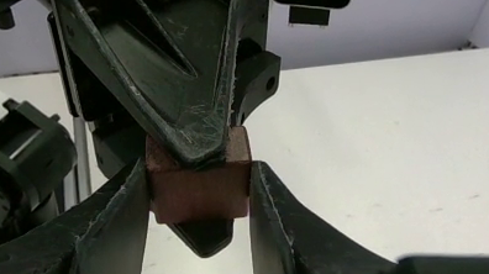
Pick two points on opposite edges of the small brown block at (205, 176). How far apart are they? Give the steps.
Physical span: about 2.9 cm
Opposite edges: (151, 184), (249, 171)
Span in the image = sqrt((249 - 151)^2 + (184 - 171)^2) = 99 px
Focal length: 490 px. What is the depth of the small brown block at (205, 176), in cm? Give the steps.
Depth = focal length * physical span / span in the image = 490 * 2.9 / 99 = 14.4 cm
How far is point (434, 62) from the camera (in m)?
0.804
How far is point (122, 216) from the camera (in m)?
0.109
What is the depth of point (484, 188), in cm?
57.9
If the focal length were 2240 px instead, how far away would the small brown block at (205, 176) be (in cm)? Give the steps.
Depth = focal length * physical span / span in the image = 2240 * 2.9 / 99 = 65.6 cm
